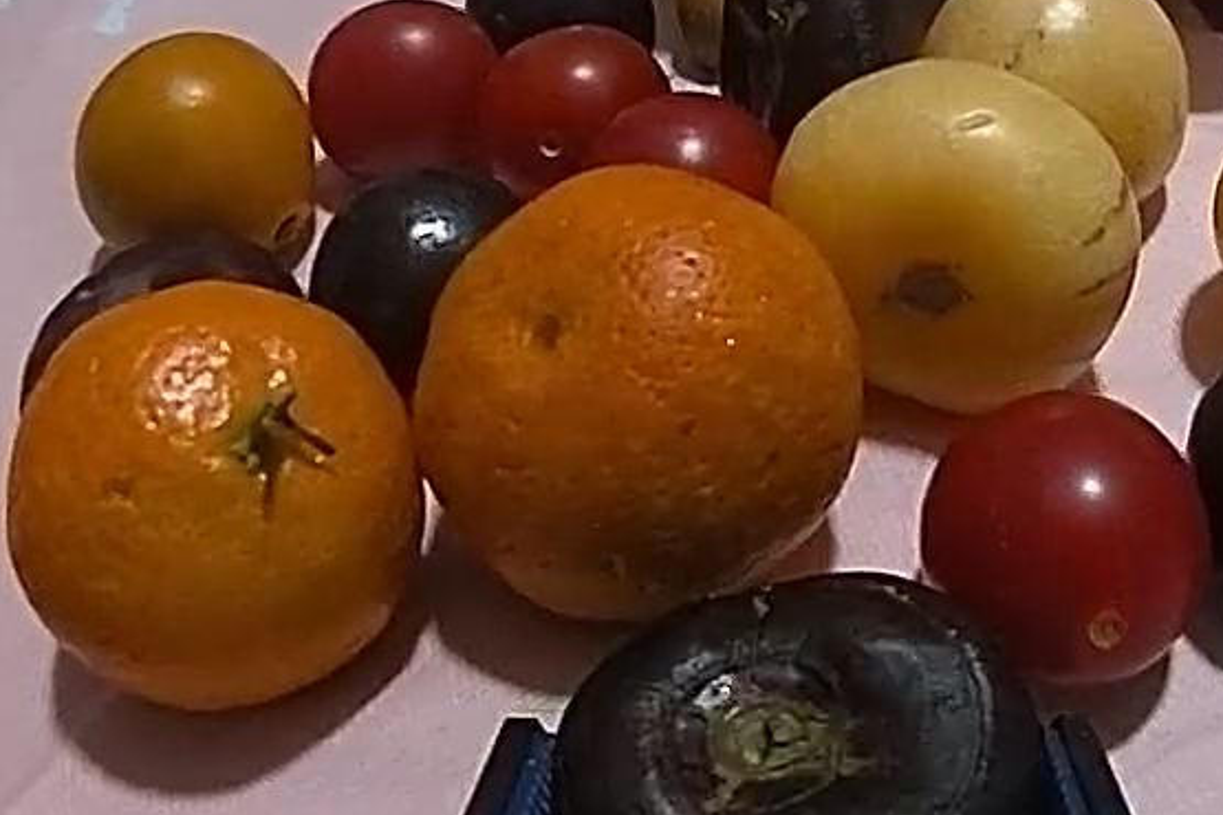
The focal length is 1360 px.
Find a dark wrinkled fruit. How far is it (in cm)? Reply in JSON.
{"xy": [798, 776], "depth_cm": 10.8}
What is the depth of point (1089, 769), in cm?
11.0
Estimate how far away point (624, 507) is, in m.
0.124
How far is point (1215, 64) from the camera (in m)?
0.221
